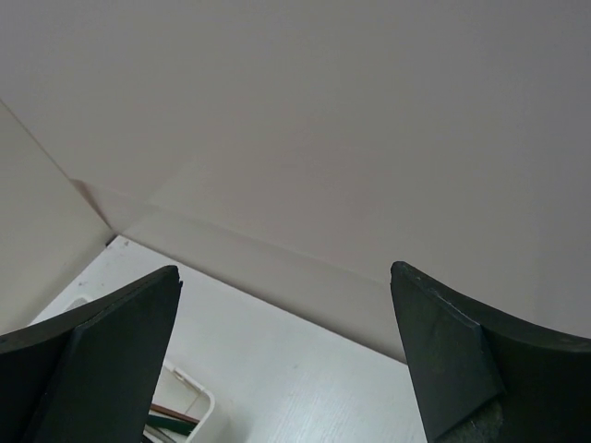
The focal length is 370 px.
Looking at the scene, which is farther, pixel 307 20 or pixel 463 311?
pixel 307 20

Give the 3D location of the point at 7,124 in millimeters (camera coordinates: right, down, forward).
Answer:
(-403, -139, 503)

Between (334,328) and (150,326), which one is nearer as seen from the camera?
(150,326)

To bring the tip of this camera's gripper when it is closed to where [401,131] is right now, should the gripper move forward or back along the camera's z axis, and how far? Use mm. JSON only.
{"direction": "forward", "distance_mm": 95}

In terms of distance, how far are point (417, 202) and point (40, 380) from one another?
0.261 metres

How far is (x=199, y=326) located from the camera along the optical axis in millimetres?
542

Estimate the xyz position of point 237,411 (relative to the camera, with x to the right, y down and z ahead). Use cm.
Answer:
(-7.5, 23.5, 45.5)

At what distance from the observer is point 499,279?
30.2 centimetres

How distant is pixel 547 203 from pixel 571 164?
0.032 meters

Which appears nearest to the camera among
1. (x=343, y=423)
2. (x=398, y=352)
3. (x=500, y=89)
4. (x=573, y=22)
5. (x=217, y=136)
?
(x=573, y=22)

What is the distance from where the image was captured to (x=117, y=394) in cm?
9.7

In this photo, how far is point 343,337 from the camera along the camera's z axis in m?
0.502

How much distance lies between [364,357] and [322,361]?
5.5cm

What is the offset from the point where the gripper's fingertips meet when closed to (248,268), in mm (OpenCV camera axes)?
(-63, 43, 368)

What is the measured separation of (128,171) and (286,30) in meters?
0.331

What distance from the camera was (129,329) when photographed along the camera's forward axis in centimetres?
10.4

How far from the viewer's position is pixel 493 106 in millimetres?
205

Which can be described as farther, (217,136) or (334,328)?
(334,328)

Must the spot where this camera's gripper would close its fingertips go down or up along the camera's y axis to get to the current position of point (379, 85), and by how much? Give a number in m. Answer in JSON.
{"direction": "up", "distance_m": 0.106}

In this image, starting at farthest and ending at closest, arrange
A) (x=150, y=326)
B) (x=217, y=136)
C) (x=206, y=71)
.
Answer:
(x=217, y=136), (x=206, y=71), (x=150, y=326)

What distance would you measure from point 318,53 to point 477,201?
14.9 centimetres

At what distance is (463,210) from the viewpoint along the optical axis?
10.56 inches

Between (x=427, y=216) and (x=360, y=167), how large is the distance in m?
0.066

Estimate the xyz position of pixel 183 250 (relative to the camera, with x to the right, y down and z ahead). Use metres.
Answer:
(-0.185, 0.043, 0.592)

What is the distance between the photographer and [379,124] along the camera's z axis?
0.813 ft

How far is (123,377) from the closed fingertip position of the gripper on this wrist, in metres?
0.069

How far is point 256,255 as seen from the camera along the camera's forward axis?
0.476 m
